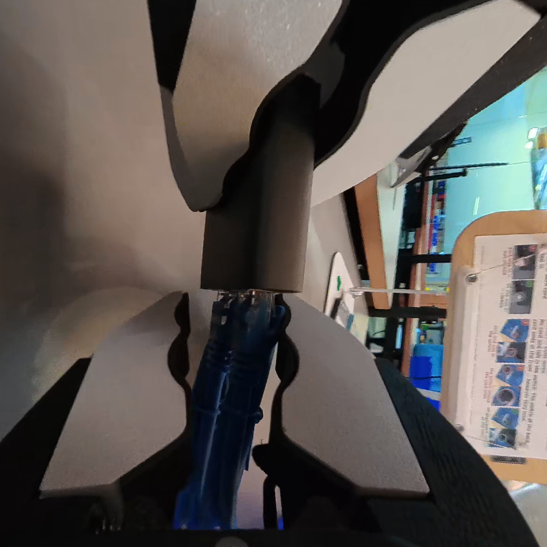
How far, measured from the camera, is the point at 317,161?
4.34 inches

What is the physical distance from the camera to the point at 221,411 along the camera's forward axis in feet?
0.336

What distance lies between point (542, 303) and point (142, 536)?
52.5 centimetres

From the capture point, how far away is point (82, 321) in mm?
136

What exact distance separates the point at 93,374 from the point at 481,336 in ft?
1.592

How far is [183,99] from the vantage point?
8.6cm

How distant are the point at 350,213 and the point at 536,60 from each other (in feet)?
1.717

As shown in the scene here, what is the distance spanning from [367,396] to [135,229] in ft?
0.436

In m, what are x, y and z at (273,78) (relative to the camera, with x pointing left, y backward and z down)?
(0.001, -0.086, -0.043)

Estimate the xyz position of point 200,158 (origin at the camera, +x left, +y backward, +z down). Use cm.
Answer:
(2.2, -10.2, -3.2)

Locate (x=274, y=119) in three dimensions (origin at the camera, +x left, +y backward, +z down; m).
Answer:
(0.001, -0.100, -0.040)

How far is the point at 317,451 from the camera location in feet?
0.218

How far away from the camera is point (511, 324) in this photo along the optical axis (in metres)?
0.454

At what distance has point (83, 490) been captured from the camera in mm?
54

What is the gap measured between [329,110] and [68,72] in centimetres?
10.4

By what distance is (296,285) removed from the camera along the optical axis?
10.1 centimetres

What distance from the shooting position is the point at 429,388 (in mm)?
1834
